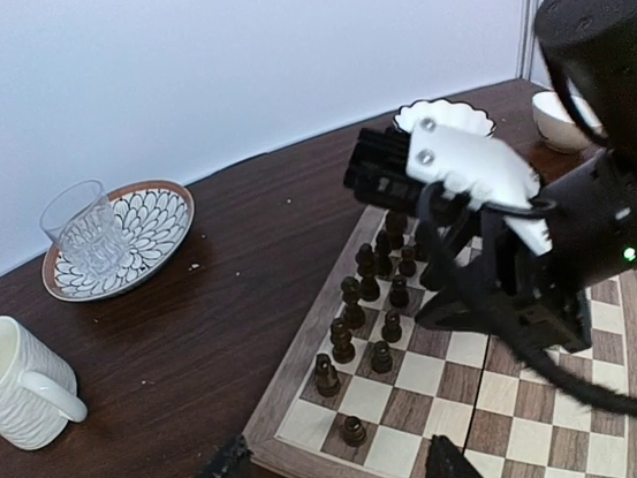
**Question:** What's the camera depth reading for the spot at 558,465, in inches? Roughly is fine. Reply in plain English.
**Answer:** Maybe 7 in.

**Question:** Say how far the spot at 104,51 is from the spot at 302,384. Measure in inches. Roughly is fine. Reply in plain English.
**Answer:** I get 18 in.

**Question:** The spot at 145,335 is how far from the camera, in inches? Roughly is fine. Reply in plain English.
**Answer:** About 14 in from the camera.

**Question:** Which is nearer to us in this shot, the spot at 104,51 or the spot at 103,160? Reply in plain English.
**Answer:** The spot at 104,51 is nearer.

**Question:** Need depth of the spot at 96,221 from the camera. Measure in inches. Roughly is fine. Reply in plain English.
**Answer:** Around 14 in.

**Question:** How far does the camera sit from the spot at 402,158, in inches? Roughly is fine. Reply in plain English.
**Answer:** That's 6 in.

**Question:** What is the distance between the camera and the spot at 302,384, in inches? Roughly is fine. Reply in plain English.
**Answer:** Around 10 in.

